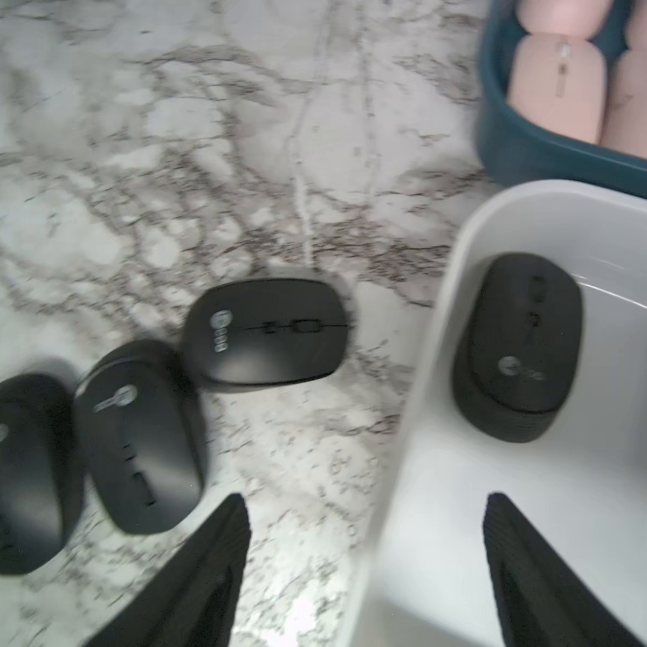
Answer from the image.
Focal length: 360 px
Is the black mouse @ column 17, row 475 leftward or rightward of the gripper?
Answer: Left.
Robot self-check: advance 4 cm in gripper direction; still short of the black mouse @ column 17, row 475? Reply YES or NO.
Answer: YES
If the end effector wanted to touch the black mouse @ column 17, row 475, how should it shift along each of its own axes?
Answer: Left 18.5 cm, down 6.6 cm, forward 7.0 cm.
